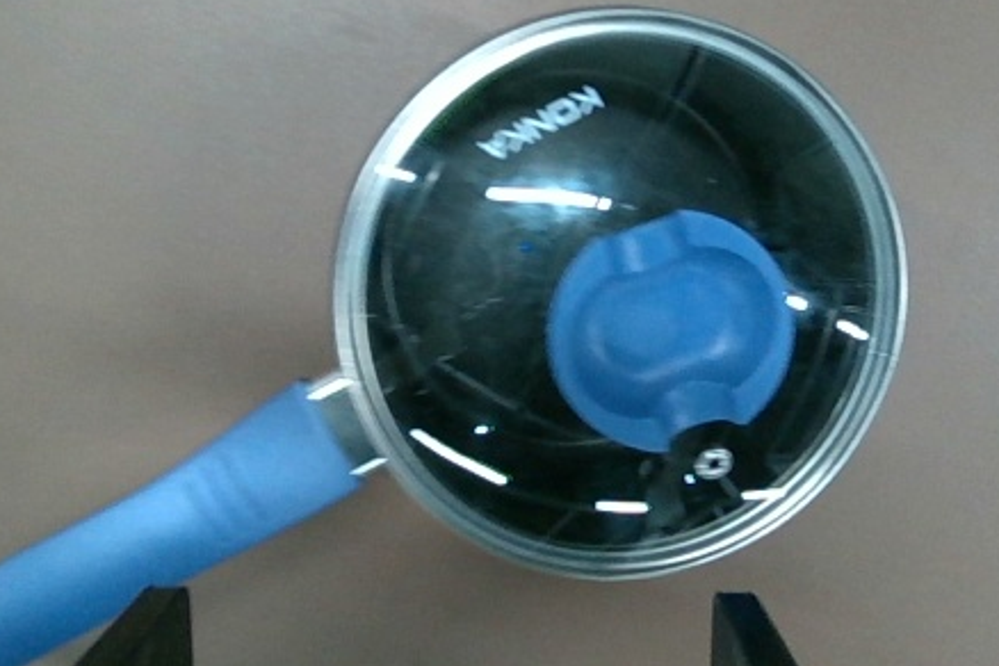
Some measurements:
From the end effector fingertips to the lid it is 9 cm.
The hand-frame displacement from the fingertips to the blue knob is 5 cm right, 4 cm up and 5 cm forward.
